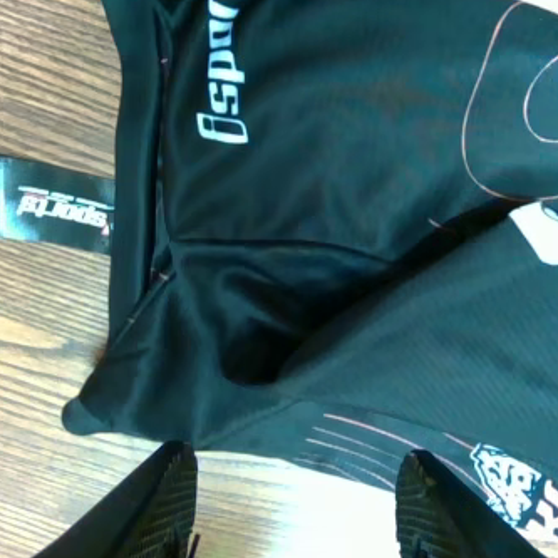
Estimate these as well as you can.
Report the 3D vector pointing from the gripper's fingertips to the small black label. Axes: x right, y down, z forward. Units: mm.
Answer: -85, -60, 95
